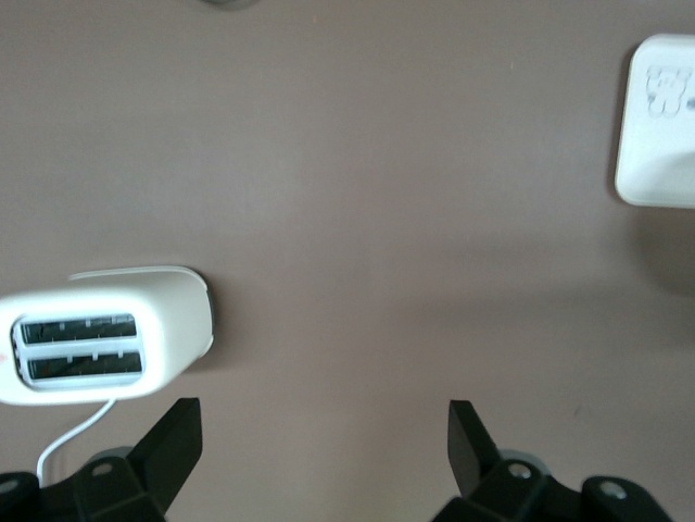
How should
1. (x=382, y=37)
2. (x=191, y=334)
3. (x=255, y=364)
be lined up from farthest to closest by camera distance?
(x=255, y=364), (x=382, y=37), (x=191, y=334)

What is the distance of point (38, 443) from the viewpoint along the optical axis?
637 millimetres

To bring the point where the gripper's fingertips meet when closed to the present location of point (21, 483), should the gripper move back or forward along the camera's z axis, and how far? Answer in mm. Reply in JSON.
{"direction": "back", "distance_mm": 63}

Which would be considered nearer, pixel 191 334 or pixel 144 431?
pixel 191 334

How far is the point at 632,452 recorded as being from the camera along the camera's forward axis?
2.081 ft

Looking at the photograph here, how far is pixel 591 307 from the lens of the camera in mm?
611

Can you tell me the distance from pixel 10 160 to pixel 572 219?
804 mm

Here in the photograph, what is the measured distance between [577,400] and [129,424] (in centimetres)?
67.6

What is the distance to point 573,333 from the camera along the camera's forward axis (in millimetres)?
615

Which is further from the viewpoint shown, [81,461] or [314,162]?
[81,461]

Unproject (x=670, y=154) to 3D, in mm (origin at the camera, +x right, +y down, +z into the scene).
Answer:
(447, -155, 583)

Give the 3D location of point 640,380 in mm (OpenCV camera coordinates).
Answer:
(432, 171, 623)

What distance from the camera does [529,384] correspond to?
624mm

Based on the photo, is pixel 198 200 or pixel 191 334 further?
pixel 198 200

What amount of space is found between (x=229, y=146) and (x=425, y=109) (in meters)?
0.278

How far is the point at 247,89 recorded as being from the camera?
1.905 ft

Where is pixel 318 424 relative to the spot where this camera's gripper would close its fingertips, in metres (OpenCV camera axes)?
(-0.038, 0.177, 0.468)

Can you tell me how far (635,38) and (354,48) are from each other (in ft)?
1.264

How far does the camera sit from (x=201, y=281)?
60.2cm

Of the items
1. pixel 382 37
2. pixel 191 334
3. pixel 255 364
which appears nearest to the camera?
pixel 191 334

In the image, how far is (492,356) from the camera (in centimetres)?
61.9

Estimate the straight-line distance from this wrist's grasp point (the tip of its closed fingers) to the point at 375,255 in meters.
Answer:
0.449

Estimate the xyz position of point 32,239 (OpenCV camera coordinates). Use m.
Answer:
(-0.462, -0.038, 0.604)

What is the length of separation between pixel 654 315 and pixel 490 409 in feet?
0.906

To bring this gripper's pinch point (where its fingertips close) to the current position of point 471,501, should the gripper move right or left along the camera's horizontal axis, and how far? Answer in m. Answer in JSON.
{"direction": "right", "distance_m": 0.037}

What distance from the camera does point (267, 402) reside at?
62.9cm

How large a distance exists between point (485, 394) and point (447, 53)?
0.490 meters
